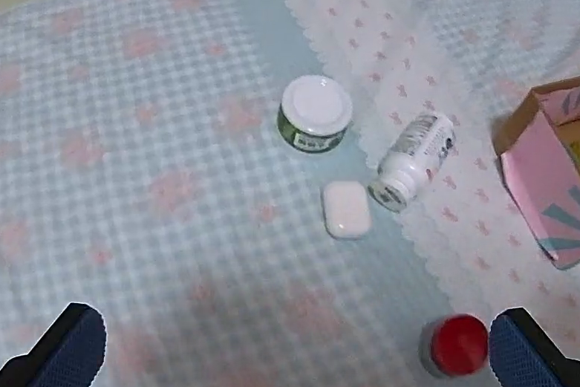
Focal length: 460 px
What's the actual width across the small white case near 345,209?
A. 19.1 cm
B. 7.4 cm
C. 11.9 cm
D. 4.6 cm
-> D
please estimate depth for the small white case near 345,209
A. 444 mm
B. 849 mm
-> A
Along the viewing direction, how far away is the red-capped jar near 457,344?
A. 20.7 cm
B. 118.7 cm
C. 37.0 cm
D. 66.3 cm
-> C
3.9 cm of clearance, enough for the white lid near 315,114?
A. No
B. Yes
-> A
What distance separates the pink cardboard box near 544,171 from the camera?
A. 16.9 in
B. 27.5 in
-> A
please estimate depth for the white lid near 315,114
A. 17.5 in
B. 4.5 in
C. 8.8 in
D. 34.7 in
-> A
